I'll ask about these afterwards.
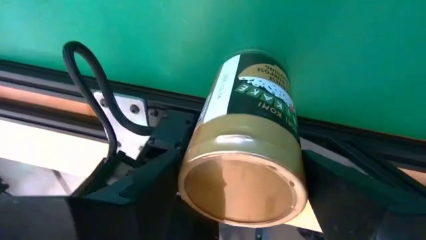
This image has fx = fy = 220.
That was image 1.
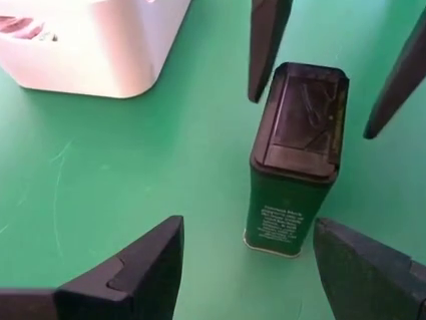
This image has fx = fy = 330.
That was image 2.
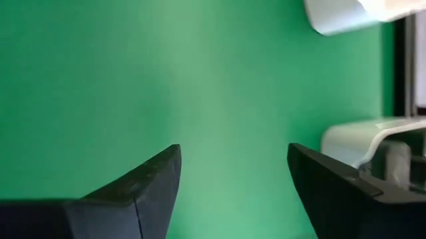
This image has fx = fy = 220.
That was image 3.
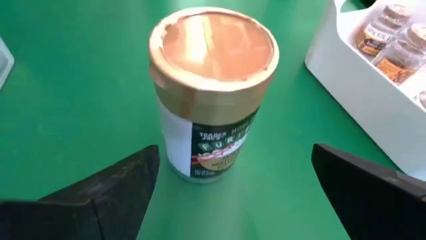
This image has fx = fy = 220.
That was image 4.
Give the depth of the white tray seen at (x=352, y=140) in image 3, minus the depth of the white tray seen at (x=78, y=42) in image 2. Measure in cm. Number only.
4

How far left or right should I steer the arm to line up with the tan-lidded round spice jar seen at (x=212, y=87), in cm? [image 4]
1 left

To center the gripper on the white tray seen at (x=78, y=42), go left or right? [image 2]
left

